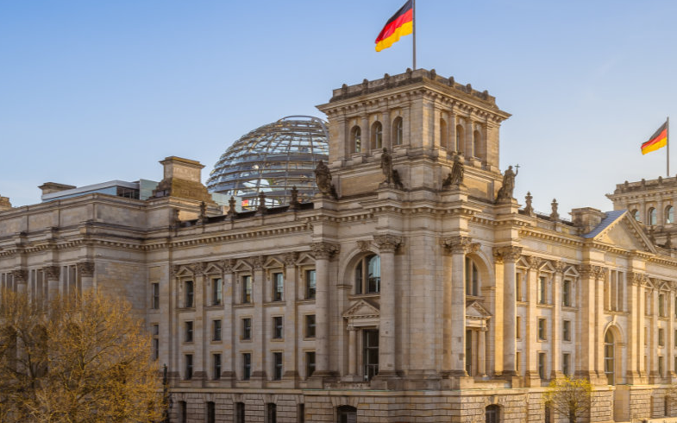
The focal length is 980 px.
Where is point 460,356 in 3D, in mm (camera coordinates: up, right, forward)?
(-11321, 9601, 75634)

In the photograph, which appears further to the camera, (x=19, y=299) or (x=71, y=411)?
(x=19, y=299)

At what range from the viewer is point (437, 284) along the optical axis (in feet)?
250

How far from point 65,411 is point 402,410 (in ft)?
87.2

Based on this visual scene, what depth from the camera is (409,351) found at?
2972 inches

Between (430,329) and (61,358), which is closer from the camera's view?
(61,358)

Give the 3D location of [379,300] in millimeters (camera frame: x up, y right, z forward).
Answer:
(-7195, 3282, 78294)

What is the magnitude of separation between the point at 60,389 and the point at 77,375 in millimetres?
1477

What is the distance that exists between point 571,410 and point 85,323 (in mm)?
37113

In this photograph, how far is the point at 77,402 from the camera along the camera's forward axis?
195 feet

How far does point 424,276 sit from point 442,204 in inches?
234

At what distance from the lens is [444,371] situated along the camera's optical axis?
74722 millimetres

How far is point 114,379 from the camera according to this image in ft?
210

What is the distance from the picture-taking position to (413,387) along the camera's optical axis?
7425cm

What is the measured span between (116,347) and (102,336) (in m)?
1.30

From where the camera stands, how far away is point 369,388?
75.7m

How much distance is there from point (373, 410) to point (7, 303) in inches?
1140

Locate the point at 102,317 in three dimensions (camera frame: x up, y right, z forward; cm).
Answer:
(-721, -1597, 6713)

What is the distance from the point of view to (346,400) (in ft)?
254

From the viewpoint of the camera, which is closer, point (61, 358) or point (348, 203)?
point (61, 358)

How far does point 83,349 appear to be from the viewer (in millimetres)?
62279
